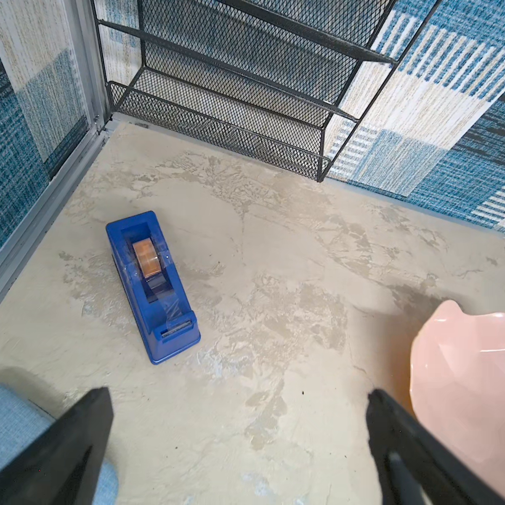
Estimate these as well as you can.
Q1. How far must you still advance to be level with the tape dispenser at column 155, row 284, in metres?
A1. 0.205 metres.

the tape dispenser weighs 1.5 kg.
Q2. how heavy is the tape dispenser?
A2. it weighs 1.5 kg.

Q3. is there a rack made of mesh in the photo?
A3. yes, there's a black mesh rack at the top.

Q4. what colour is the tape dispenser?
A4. dark blue

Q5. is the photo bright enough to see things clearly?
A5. yes, it's well lit and the objects on the surface are easy to see.

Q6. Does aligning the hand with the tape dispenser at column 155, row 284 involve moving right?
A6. No.

